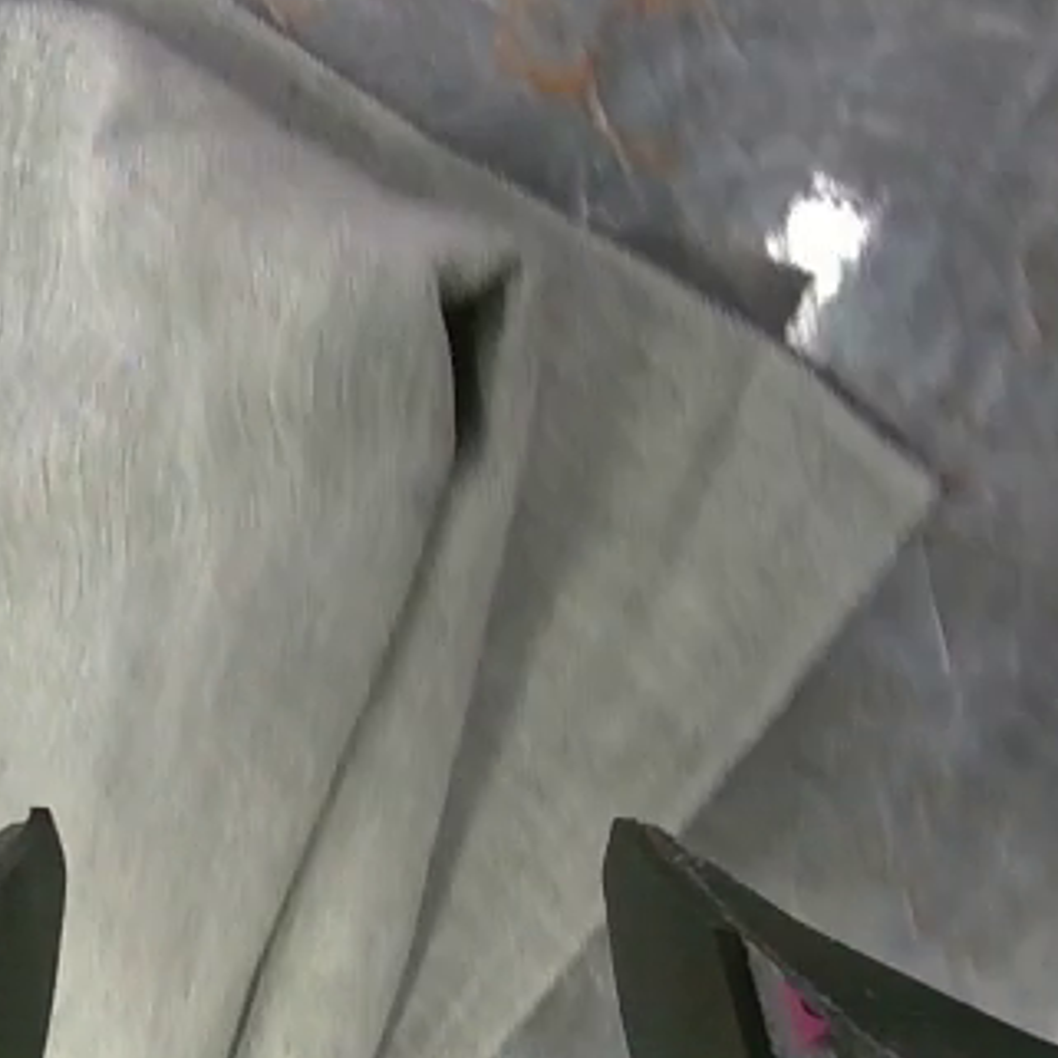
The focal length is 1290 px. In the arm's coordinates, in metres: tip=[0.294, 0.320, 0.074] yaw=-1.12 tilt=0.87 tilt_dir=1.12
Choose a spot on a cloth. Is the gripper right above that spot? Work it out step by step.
Cloth: pixel (146, 456)
Spot straight below the gripper: (568, 740)
Gap right in the picture ≈ -0.082 m
Gap up in the picture ≈ 0.041 m
Picture right, in the arm's axes = (cos(yaw), sin(yaw)) = (cos(-1.12), sin(-1.12)) = (0.436, -0.900)
Picture up, in the arm's axes = (-sin(yaw), cos(yaw)) = (0.900, 0.436)
Move = gap right × picture right + gap up × picture up = -0.082 × (0.436, -0.900) + 0.041 × (0.900, 0.436) = (0.001, 0.092) m
Goal = tip + move = (0.294, 0.320) + (0.001, 0.092) = (0.295, 0.412) m
Length of the move = √(0.001² + 0.092²) = 0.092 m
Lined up (within 0.02 m)? 0.092 ≥ 0.02, so no
